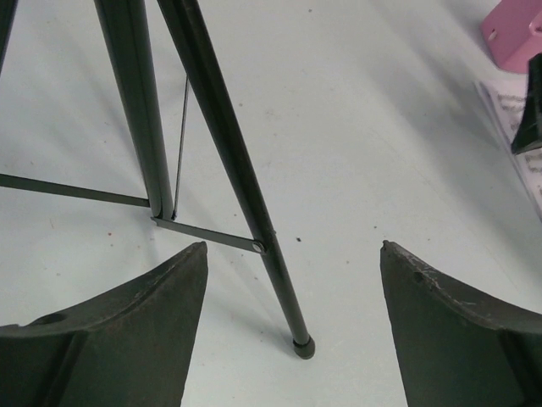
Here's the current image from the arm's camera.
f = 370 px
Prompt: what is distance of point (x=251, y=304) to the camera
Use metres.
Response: Around 0.340 metres.

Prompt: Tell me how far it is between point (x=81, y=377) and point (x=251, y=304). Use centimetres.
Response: Roughly 28.3 centimetres in a straight line.

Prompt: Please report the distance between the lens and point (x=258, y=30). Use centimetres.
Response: I'd say 49.0 centimetres.

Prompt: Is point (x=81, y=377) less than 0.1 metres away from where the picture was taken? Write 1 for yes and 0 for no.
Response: 1

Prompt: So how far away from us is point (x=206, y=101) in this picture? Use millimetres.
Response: Estimated at 149 millimetres.

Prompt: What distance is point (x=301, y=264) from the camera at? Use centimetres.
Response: I'd say 36.4 centimetres.

